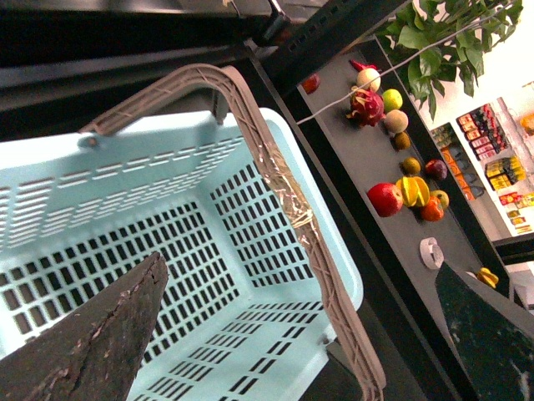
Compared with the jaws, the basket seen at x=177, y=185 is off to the left.
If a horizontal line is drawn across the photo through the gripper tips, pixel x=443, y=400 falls below it.
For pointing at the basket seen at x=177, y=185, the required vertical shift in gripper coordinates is down.
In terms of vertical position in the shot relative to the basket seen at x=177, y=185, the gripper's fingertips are further down.
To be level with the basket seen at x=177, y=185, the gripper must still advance 14.0 inches.
